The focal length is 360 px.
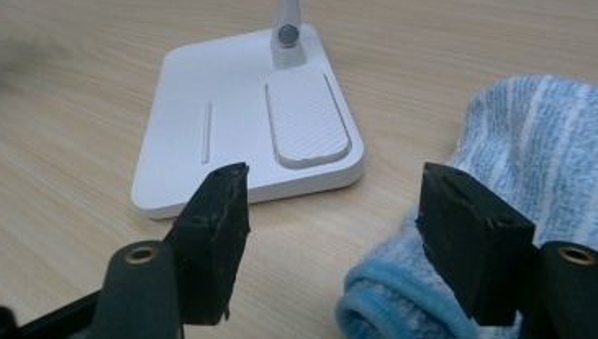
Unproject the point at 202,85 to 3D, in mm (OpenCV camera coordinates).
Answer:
(-66, -57, 243)

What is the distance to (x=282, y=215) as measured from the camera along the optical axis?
0.179m

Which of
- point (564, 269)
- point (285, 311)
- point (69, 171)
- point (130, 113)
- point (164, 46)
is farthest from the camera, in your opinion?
point (164, 46)

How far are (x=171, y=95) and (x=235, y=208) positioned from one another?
183mm

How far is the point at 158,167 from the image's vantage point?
0.191m

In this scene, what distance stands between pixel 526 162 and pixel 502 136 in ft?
0.081

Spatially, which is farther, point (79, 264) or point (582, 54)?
point (582, 54)

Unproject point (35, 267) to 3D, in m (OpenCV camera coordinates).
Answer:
(-0.126, 0.047, 0.170)

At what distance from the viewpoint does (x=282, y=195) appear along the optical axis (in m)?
0.179

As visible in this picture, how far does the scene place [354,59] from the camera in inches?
10.88

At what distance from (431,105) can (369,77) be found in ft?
0.168

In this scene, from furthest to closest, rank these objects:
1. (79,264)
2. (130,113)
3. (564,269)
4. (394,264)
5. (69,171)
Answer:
(130,113) → (69,171) → (79,264) → (394,264) → (564,269)

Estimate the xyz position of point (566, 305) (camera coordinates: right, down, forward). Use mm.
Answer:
(41, 21, 54)

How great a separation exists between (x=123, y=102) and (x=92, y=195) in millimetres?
91

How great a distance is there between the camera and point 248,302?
149mm

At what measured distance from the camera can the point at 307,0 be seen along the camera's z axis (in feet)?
1.209

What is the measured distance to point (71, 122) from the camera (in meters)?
0.251

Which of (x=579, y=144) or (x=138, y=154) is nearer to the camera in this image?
(x=579, y=144)

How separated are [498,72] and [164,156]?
0.755 feet

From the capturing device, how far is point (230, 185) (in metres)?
0.085

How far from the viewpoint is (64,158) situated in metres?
0.224

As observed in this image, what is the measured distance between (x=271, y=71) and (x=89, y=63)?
7.10 inches

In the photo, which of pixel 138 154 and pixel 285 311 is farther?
pixel 138 154
